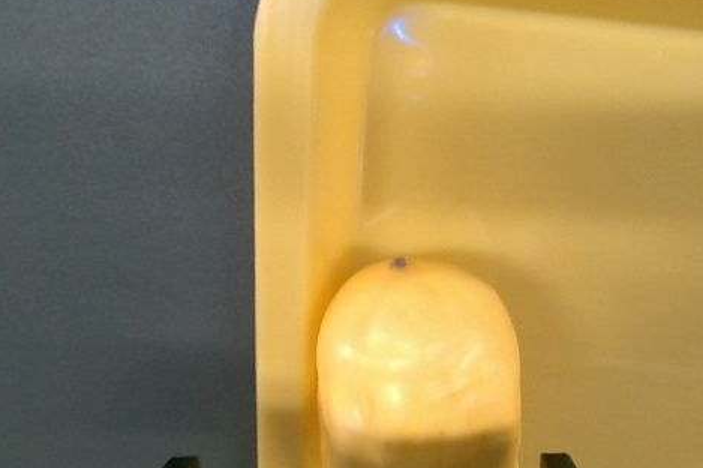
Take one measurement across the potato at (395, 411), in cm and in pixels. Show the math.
Physical size ≈ 5.5 cm
Edges: (318, 411), (520, 411)
Apparent size = 520 − 318 = 202 px
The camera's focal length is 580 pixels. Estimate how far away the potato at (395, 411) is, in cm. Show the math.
Distance = focal length × physical size ÷ apparent size = 580 × 5.5 ÷ 202 = 15.8 cm
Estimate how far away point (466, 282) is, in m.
0.159
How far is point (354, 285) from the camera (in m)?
0.162
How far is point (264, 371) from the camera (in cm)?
16.7
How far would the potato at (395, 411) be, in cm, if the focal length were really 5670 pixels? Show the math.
Distance = focal length × physical size ÷ apparent size = 5670 × 5.5 ÷ 202 = 154.4 cm
